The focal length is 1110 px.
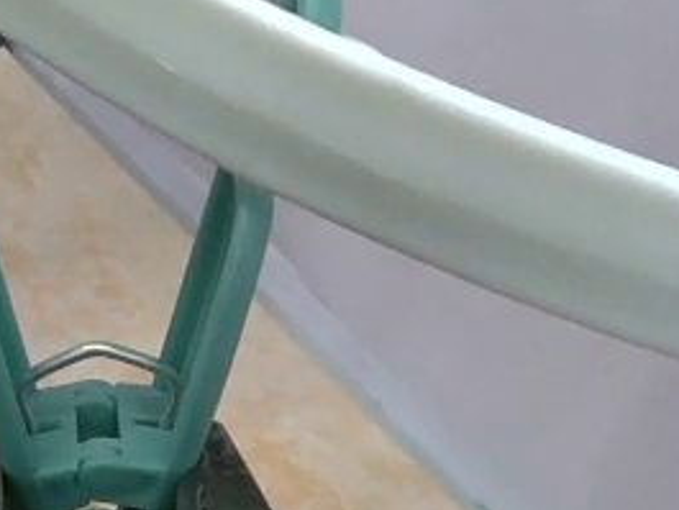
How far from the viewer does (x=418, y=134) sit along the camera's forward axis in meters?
0.073

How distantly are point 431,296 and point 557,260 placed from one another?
2.092 feet

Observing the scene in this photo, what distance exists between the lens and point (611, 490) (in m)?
0.664

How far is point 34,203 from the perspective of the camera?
745 mm

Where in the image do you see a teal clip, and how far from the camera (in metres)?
(103, 431), 0.116 metres

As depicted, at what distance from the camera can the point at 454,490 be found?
697mm

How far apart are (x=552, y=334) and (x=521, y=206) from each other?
604mm

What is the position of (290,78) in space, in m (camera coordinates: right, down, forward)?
(-0.003, -0.012, 0.073)

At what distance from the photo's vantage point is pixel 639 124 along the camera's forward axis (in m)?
0.604

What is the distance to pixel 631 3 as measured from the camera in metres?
0.590

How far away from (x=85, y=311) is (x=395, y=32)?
0.255 meters

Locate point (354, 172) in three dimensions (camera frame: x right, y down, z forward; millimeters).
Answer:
(1, -5, 76)

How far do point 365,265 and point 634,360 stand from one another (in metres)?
0.183

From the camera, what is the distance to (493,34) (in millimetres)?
641

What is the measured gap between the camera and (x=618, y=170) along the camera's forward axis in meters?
0.074
